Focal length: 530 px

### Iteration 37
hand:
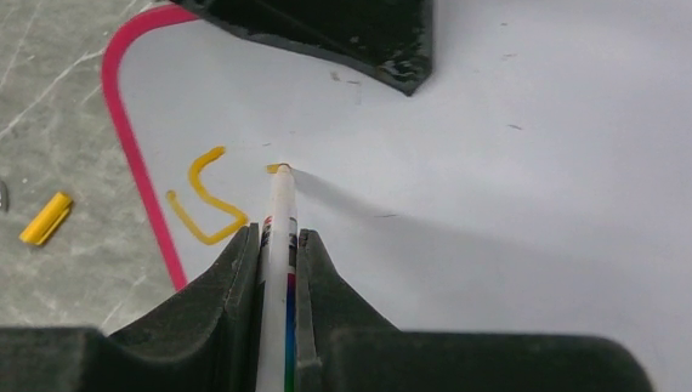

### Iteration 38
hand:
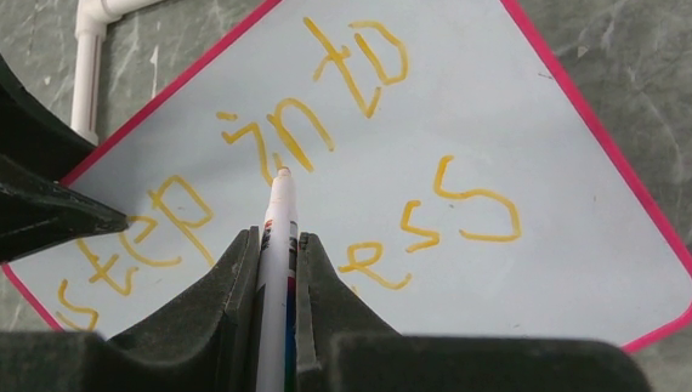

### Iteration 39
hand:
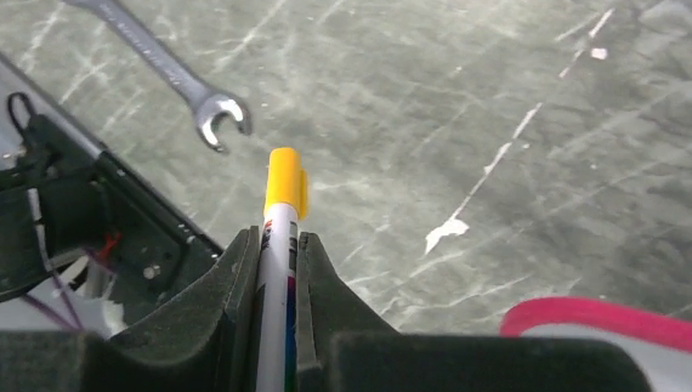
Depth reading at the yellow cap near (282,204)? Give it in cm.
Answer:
15.6 centimeters
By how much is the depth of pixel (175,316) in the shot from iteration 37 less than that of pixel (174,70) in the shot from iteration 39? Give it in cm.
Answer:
30.6 centimeters
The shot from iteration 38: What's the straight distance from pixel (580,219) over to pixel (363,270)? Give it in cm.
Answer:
12.1 centimeters
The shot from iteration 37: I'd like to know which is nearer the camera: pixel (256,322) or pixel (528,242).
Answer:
pixel (256,322)
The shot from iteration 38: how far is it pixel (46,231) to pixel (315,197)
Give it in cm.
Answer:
15.3 centimeters
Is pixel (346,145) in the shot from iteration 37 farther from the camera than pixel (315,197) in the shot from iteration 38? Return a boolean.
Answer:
false
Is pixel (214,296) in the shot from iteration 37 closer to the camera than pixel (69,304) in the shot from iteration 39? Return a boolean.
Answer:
true
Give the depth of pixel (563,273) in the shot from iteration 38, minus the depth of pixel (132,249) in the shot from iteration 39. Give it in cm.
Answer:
-13.8 centimeters
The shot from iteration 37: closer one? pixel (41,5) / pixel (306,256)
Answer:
pixel (306,256)
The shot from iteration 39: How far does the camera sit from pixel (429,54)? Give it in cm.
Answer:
31.9 centimeters
